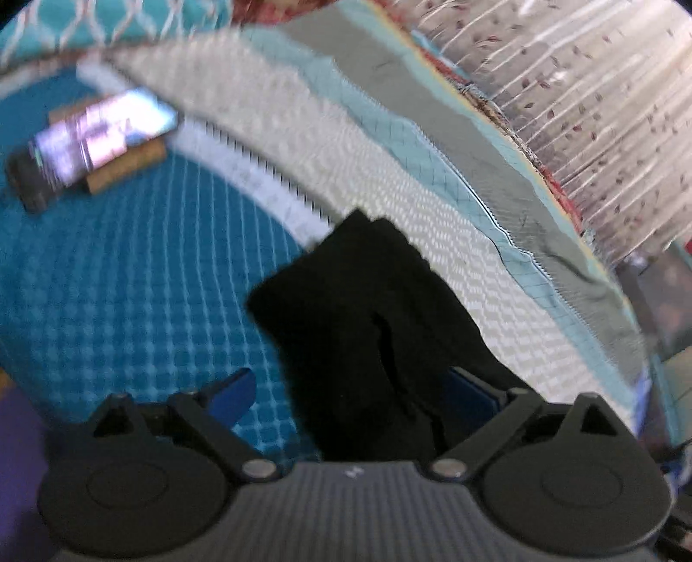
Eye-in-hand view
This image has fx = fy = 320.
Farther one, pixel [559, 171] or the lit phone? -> pixel [559, 171]
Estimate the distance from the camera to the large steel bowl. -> I don't see a large steel bowl.
